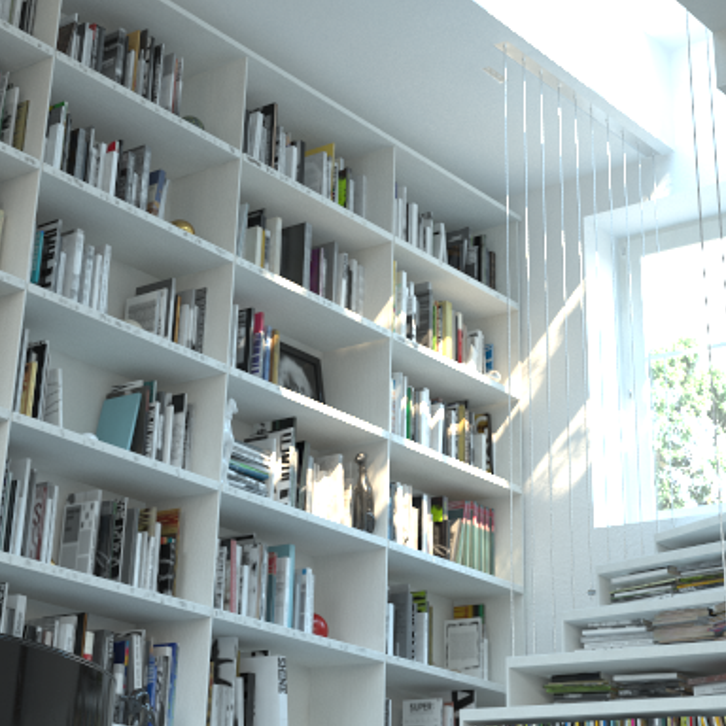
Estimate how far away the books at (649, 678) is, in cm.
470.6
